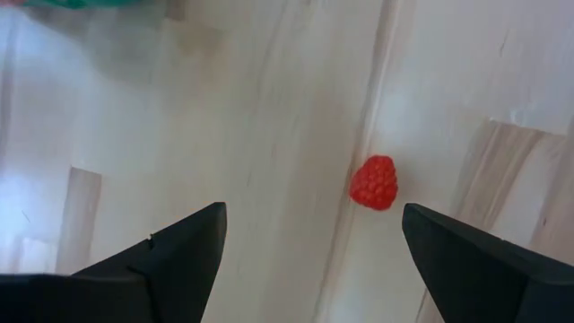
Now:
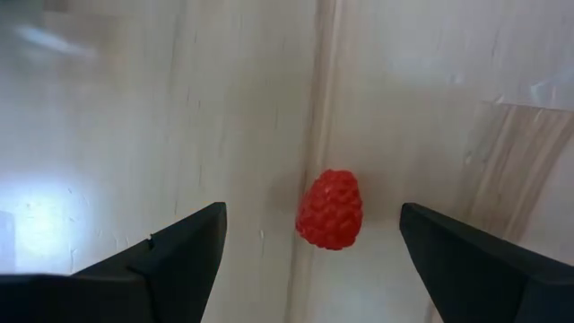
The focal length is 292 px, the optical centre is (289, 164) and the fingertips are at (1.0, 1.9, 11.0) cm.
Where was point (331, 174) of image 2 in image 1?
[378, 157]
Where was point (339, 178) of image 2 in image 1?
[384, 160]
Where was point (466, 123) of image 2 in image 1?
[468, 132]
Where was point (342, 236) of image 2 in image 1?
[386, 198]
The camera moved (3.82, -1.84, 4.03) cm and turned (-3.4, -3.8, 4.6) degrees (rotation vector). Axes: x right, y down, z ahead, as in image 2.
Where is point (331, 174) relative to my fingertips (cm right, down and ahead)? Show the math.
Match in image 1: (378, 157)
Lens distortion: small
Without the rotation = (378, 157) rotated by (3.4, 3.8, -4.6) degrees = (398, 131)
Shift in x = 398 - 331 = 67 px
Pixels from centre = 398 - 289 = 109 px
Depth = (focal length × move right - pixels from centre × move ahead) / shift = (292 × 3.82 - 109 × 4.03) / 67 = (1115.44 - 439.27) / 67 = 676.17 / 67 = 10.1 cm
Right of the camera = (x - centre x) × depth / focal length = (331 - 289) × 10.1 / 292 = 1.5 cm
Down from the camera = (y - centre y) × depth / focal length = (174 - 164) × 10.1 / 292 = 0.3 cm
From the fingertips = (right, down, depth) - fingertips = (1.5, 0.3, 10.1) - (1.0, 1.9, 11.0) = (0.5, -1.6, -0.9) cm
Is that point where the fingertips would close? maybe
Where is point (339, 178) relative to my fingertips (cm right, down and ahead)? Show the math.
Match in image 1: (384, 160)
Lens distortion: small
Without the rotation = (384, 160) rotated by (3.4, 3.8, -4.6) degrees = (405, 134)
Shift in x = 405 - 339 = 66 px
Pixels from centre = 405 - 289 = 116 px
Depth = (focal length × move right - pixels from centre × move ahead) / shift = (292 × 3.82 - 116 × 4.03) / 66 = (1115.44 - 467.48) / 66 = 647.96 / 66 = 9.8 cm
Right of the camera = (x - centre x) × depth / focal length = (339 - 289) × 9.8 / 292 = 1.7 cm
Down from the camera = (y - centre y) × depth / focal length = (178 - 164) × 9.8 / 292 = 0.5 cm
From the fingertips = (right, down, depth) - fingertips = (1.7, 0.5, 9.8) - (1.0, 1.9, 11.0) = (0.7, -1.4, -1.2) cm
Is that point where the fingertips would close? maybe
